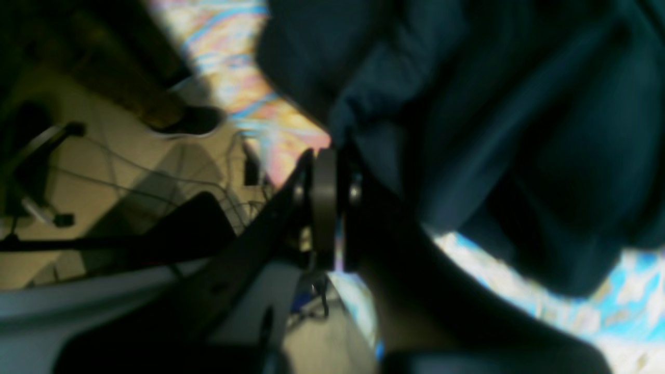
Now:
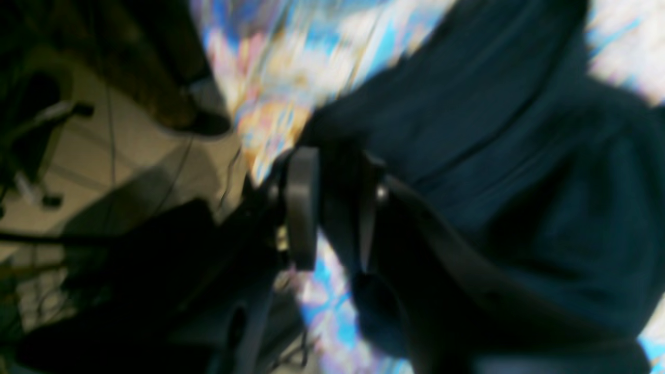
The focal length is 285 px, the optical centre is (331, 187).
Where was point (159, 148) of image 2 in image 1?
[155, 152]
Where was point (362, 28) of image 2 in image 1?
out of view
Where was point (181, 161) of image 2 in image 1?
[178, 160]
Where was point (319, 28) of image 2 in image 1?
out of view
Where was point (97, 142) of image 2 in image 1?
[95, 157]
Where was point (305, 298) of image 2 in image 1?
hidden
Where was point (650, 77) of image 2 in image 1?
out of view
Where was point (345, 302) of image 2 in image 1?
hidden
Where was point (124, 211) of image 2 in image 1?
[134, 218]
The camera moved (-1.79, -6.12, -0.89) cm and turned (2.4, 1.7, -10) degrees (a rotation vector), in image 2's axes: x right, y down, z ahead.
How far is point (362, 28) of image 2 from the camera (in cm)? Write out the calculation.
Match in image 1: out of view, so can't triangulate
Depth: about 21.5 cm
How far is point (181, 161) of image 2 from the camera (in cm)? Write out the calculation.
Match in image 1: (178, 160)
Lens distortion: small
Without the rotation = (178, 160) rotated by (-2.4, -1.7, 10) degrees = (174, 144)
Parallax in y = 144 - 161 = -17 px
Pixels from centre = 144 - 187 = -43 px
Depth = (focal length * move down - pixels from centre * move ahead) / parallax = (285 * (-6.12) - (-43) * (-0.89)) / (-17) = (-1744.2 - 38.27) / (-17) = -1782.47 / (-17) = 104.9 cm
